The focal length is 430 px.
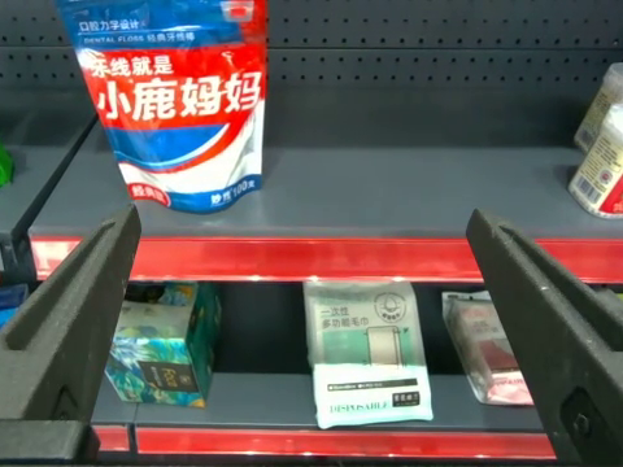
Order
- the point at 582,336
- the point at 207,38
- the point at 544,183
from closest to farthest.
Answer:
the point at 582,336
the point at 207,38
the point at 544,183

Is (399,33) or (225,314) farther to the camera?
(225,314)

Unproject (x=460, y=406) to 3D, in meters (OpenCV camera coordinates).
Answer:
(0.223, 0.264, 0.658)

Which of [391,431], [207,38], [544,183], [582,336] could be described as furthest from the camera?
[391,431]

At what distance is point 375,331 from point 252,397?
21.4 centimetres

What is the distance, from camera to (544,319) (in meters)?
0.10

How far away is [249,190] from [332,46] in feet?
0.85

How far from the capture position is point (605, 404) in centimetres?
7.9

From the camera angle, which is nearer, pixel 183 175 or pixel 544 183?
pixel 183 175

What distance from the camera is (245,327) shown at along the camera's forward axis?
72.8 centimetres

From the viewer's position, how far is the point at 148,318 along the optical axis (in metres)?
0.51

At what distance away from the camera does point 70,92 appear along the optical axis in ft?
1.74

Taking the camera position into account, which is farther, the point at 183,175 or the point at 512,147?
the point at 512,147

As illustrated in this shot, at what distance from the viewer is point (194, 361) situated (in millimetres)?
540

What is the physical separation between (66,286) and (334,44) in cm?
51.7

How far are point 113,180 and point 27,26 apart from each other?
10.98 inches

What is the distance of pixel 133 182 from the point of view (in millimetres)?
363

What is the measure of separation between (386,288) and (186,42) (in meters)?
0.49

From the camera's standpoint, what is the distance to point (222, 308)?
75.0 cm

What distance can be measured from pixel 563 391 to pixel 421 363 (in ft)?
1.91

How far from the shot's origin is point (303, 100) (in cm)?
53.9

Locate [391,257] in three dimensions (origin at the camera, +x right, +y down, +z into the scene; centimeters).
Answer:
(6.4, 2.0, 35.7)

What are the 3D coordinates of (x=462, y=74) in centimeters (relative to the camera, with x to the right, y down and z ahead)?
(19.6, -20.7, 57.5)
